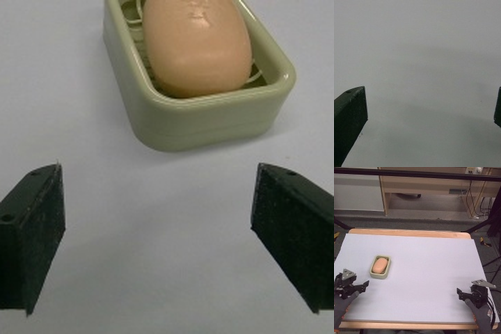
Of the spot at (149,51) and the spot at (243,297), the shallower in depth is the spot at (243,297).
The scene depth at the soap bar seen at (196,42) is 0.156 meters.
Seen from the camera, the spot at (142,208) lies at a depth of 0.151 meters.
Of the spot at (27,118) and the spot at (170,280), the one farther from the camera is the spot at (27,118).
The estimated depth of the spot at (288,148) from the camera is 0.182 meters.
The range from the camera to the spot at (98,57) is 0.203 meters.
